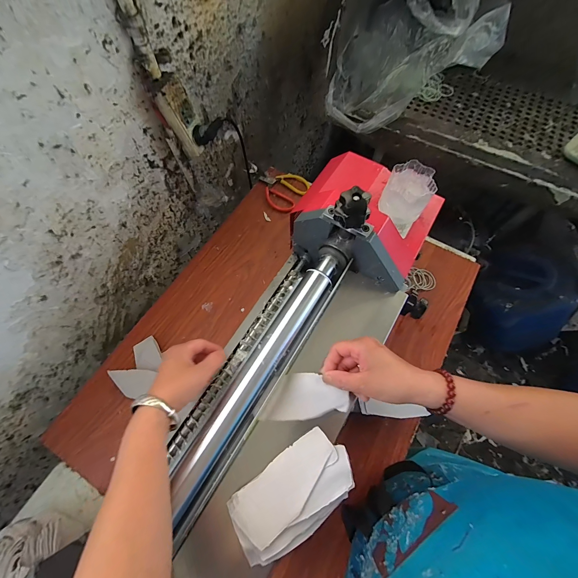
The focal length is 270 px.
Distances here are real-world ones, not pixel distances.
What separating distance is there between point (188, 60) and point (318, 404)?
0.665m

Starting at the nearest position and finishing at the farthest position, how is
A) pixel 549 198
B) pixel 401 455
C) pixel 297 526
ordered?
pixel 297 526
pixel 401 455
pixel 549 198

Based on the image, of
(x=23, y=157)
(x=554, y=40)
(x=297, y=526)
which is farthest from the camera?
(x=554, y=40)

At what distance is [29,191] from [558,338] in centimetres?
201.6

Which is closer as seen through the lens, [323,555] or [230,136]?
[323,555]

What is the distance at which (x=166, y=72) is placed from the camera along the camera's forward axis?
48.9cm

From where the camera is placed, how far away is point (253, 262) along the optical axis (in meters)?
0.674

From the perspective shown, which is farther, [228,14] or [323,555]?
[228,14]

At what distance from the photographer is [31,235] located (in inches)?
17.07

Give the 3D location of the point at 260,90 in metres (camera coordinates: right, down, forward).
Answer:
(-0.081, -0.560, 0.773)

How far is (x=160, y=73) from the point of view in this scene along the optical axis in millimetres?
472

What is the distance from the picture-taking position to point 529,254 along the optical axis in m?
1.027

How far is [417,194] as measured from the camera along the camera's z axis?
0.414 meters

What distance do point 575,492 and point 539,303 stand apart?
38.90 inches

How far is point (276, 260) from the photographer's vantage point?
67.3 cm

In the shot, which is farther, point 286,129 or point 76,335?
point 286,129

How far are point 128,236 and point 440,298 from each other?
0.718 meters

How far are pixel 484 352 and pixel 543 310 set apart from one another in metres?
0.413

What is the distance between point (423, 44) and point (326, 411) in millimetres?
857

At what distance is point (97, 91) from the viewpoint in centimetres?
42.0

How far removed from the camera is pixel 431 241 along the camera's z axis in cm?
69.9

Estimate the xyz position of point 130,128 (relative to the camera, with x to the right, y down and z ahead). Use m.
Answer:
(-0.286, -0.290, 0.495)

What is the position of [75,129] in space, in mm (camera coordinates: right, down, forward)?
(-326, -243, 418)
